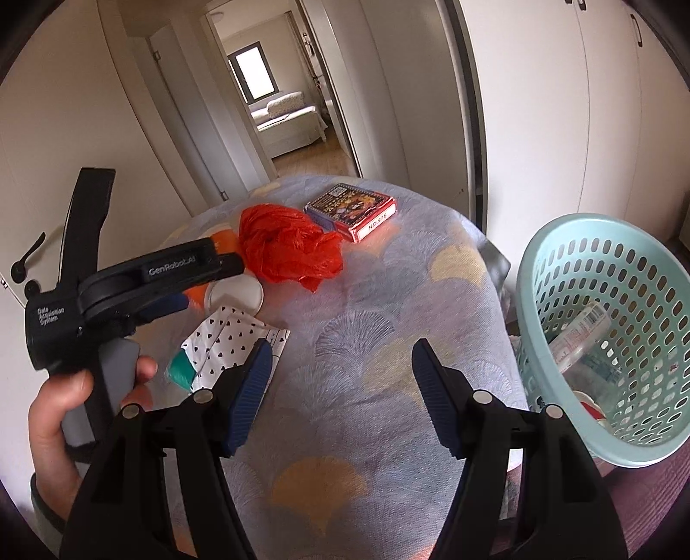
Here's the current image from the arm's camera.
How long would a straight line from pixel x=166, y=270 to pixel x=463, y=200 be?
A) 36.2 centimeters
B) 58.3 centimeters

B)

I want to know how far pixel x=463, y=200 is from the camera.
A) 53.7 centimeters
B) 77.7 centimeters

A)

Measure how far pixel x=306, y=443 and pixel x=435, y=162 are from each other.
A) 33.3 centimeters
B) 48.9 centimeters
C) 71.7 centimeters

C)

I'd like the distance from the camera to pixel x=234, y=129.
A) 122.4 centimeters
B) 263.6 centimeters
C) 179.7 centimeters

C)

What's the camera depth reading for pixel x=166, y=270?
A) 6.7 centimeters
B) 19.7 centimeters
C) 11.5 centimeters

C)

Pixel x=435, y=162 further away than pixel x=292, y=107?
A) Yes
B) No

B)

camera to pixel x=238, y=136 distance pls
A) 184.8 centimeters
B) 343.5 centimeters

A)

Tell me the distance from the viewpoint to pixel x=306, y=443.
A) 13.7 centimeters
B) 5.8 centimeters
C) 8.9 centimeters

A)

